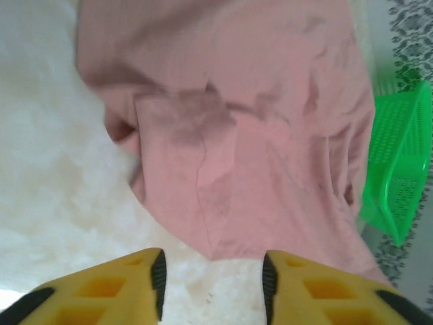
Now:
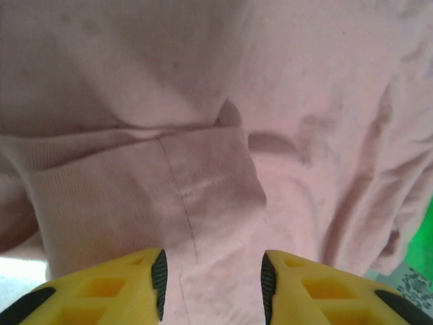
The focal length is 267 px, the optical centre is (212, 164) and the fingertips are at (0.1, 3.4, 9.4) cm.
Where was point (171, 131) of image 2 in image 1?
[174, 92]
